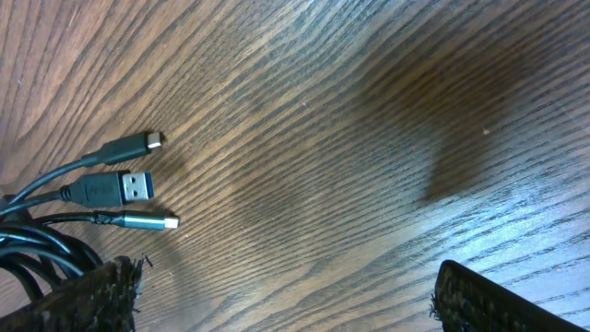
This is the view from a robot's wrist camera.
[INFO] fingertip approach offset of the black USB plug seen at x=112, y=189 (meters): 0.069
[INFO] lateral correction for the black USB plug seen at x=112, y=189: left
